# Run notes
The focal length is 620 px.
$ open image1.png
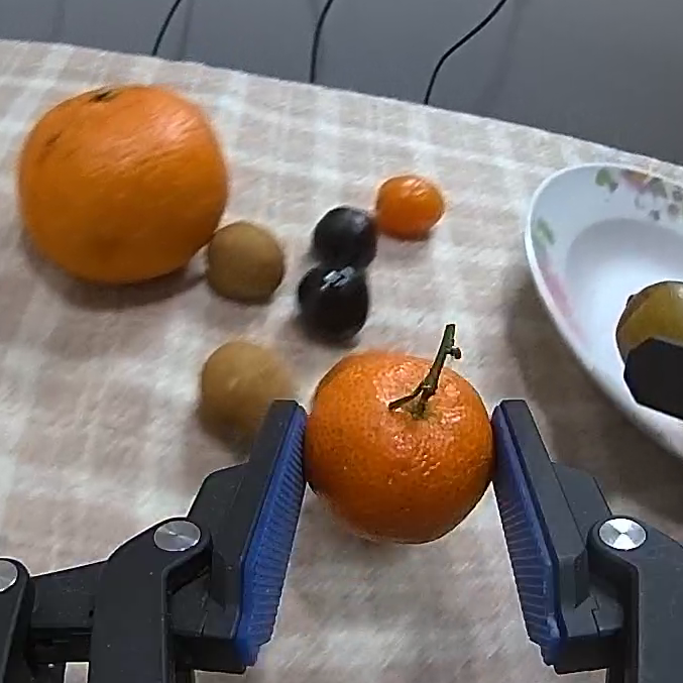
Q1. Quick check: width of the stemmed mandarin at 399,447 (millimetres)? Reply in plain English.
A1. Probably around 36 millimetres.

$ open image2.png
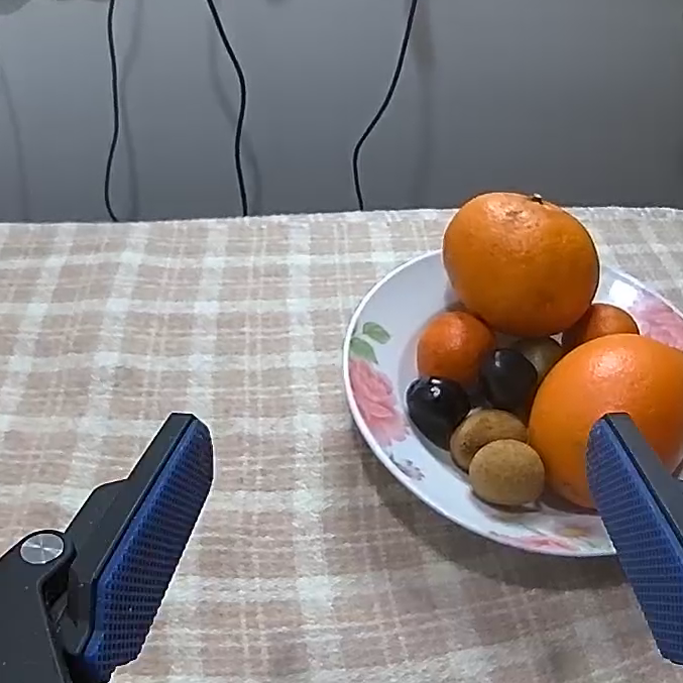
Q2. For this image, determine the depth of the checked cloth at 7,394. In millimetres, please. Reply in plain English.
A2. Approximately 248 millimetres.

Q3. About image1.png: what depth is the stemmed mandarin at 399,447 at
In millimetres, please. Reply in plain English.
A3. About 104 millimetres.

